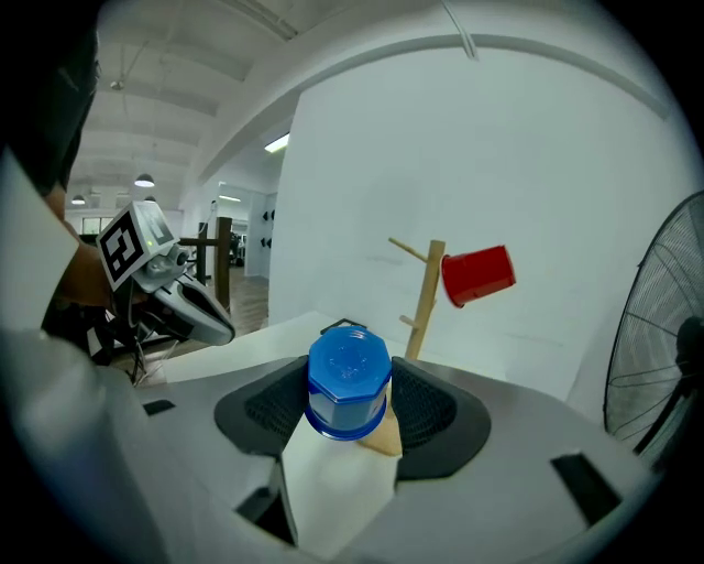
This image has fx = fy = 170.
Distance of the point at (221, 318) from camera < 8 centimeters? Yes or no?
No
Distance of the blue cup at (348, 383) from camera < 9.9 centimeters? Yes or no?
Yes
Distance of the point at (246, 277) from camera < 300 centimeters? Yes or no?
No
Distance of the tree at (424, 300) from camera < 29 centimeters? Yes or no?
Yes
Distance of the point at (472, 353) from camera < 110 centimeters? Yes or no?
Yes
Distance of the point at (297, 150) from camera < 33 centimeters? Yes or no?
No
